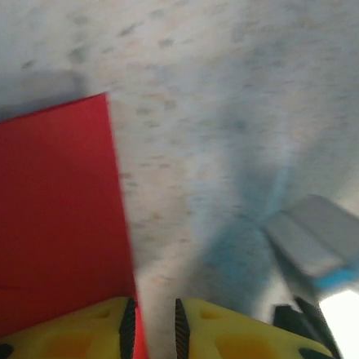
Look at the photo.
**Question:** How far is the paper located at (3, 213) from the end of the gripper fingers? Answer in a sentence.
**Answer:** Measured at the fingertips, my distance to the paper located at (3, 213) is 2.0 in.

